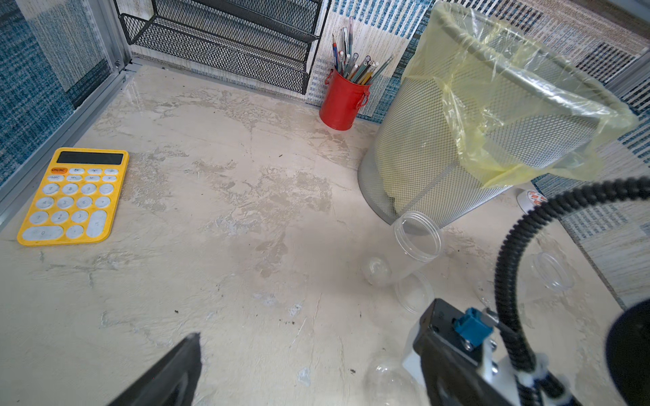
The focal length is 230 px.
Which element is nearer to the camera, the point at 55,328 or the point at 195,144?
the point at 55,328

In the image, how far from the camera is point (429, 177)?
34.1 cm

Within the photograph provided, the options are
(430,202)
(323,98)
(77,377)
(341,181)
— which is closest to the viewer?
(77,377)

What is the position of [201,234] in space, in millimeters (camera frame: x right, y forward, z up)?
(-158, 321, -49)

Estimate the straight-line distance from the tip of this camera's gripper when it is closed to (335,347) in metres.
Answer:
0.24

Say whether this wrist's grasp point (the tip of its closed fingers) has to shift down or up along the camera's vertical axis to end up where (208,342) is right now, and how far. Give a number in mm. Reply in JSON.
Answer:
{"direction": "down", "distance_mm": 107}

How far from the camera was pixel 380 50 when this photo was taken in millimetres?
519

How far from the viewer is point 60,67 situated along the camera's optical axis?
393 mm

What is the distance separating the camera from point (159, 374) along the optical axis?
6.8 cm

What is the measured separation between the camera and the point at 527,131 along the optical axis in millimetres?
241

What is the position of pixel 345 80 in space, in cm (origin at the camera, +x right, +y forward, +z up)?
(6.6, 48.0, 23.0)

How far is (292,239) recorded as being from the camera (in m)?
0.35

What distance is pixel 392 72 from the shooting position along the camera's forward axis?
0.55 m

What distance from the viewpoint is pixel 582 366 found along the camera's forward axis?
0.39m

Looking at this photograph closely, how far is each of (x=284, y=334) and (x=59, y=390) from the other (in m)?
0.21

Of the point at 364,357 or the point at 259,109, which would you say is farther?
the point at 259,109

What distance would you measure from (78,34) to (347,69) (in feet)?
1.68

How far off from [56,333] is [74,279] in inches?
2.01

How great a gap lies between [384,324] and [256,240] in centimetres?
21.9

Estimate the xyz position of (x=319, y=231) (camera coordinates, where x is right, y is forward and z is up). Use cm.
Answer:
(0.8, 37.5, -5.4)

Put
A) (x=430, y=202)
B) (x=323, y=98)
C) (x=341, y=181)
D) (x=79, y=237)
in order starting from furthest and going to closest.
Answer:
(x=323, y=98), (x=341, y=181), (x=430, y=202), (x=79, y=237)

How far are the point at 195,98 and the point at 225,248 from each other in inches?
11.80

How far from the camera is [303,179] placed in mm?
420

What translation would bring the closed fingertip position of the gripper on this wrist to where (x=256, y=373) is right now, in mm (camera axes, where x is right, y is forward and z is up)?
(-66, 166, -139)

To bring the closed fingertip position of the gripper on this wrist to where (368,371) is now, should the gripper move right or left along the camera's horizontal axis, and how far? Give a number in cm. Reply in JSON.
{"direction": "right", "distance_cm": 7.0}

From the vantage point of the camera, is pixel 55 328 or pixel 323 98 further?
pixel 323 98

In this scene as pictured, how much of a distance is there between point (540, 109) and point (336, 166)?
11.80 inches
